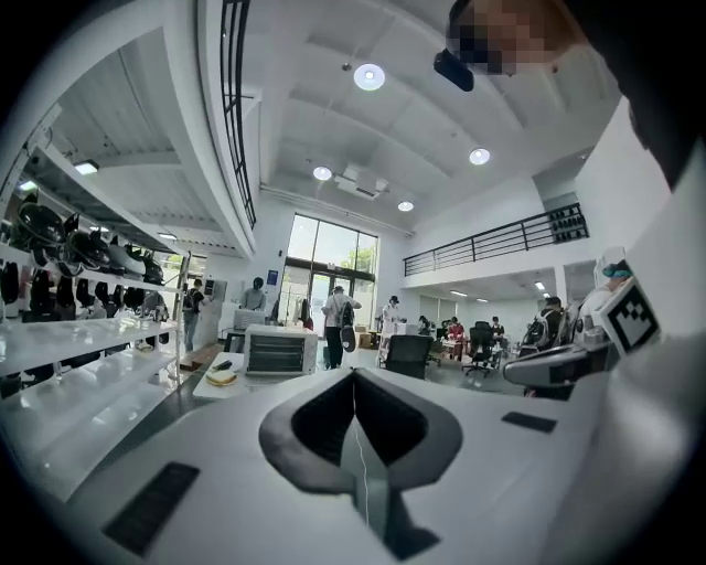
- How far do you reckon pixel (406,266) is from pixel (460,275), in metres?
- ~2.580 metres
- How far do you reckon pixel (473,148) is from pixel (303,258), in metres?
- ~6.397 metres
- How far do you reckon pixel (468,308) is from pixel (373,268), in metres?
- ~4.661 metres
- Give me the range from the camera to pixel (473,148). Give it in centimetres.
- ~325.7 centimetres
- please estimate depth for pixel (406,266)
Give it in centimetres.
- ~692.2 centimetres
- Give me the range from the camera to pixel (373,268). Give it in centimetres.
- ~669.6 centimetres
